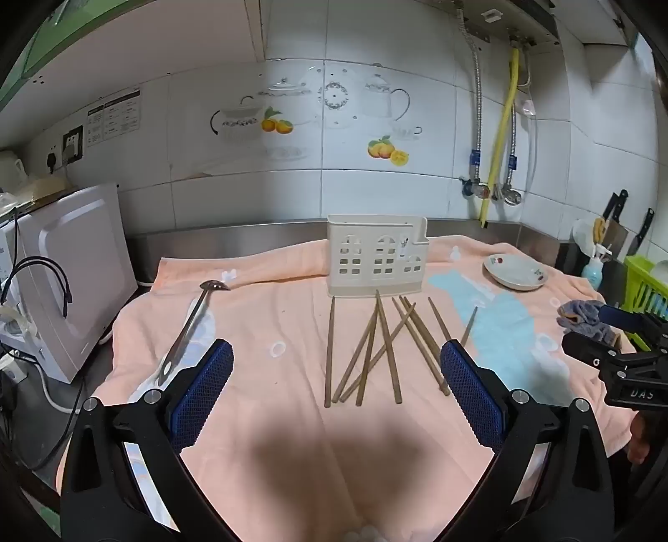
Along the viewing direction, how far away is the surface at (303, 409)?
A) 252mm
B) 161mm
A

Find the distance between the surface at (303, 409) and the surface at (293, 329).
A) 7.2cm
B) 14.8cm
B

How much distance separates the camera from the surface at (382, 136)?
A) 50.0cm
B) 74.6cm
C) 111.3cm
A

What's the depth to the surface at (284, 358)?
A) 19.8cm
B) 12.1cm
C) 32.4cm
C

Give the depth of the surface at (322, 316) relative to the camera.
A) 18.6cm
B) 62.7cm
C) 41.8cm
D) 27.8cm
C

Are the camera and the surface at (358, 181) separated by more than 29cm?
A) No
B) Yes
B

